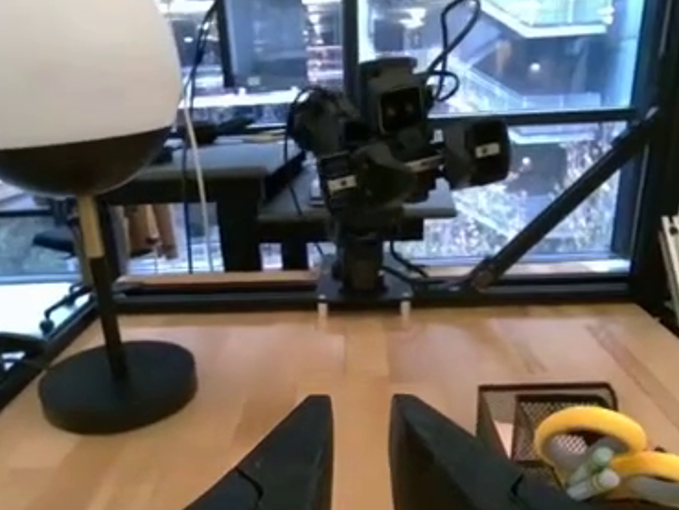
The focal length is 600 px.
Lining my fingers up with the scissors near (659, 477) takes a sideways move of 13.9 cm to the right.
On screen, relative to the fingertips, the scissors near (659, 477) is lower.
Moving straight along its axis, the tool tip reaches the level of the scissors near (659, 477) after 11.7 cm.
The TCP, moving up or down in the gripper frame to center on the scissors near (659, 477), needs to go 9.3 cm down.
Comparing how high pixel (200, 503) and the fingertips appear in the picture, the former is lower.
